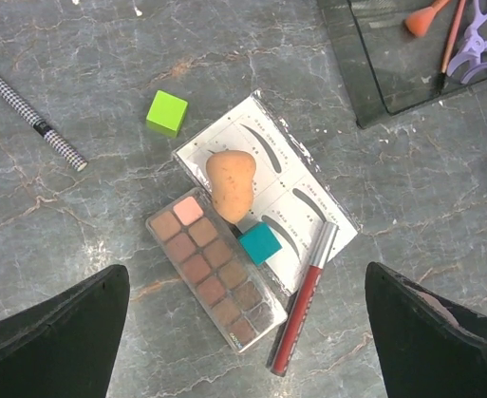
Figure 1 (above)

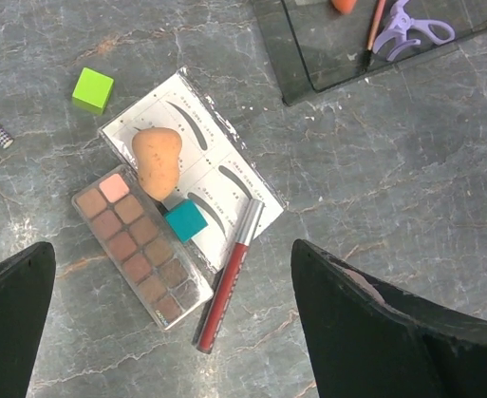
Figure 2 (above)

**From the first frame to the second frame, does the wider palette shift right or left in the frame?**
left

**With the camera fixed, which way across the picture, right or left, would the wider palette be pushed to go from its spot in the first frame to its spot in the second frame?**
left

